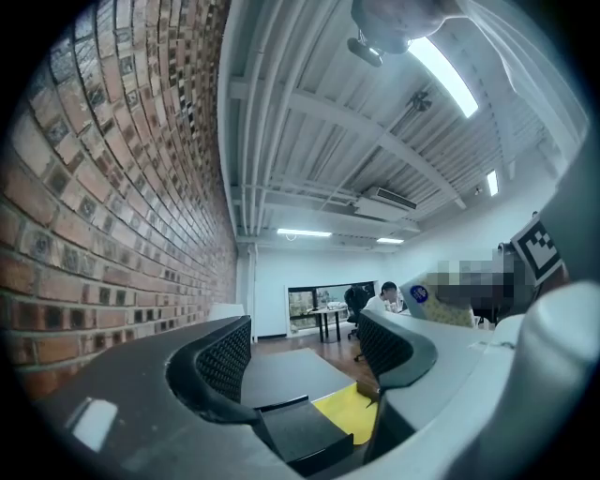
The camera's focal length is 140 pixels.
Operator: Which one is more in the foreground, the surface at 326,324 or the surface at 394,268?
Robot: surface at 326,324
Operator: Which one is more in the foreground, the surface at 352,218 or the surface at 233,128?
Robot: surface at 233,128
Operator: Which one is more in the foreground, the surface at 315,119 or the surface at 316,190?
Robot: surface at 315,119
Operator: Where along the depth axis is the surface at 367,175, counting from the camera (m)? Roughly is fine.
Robot: 2.3
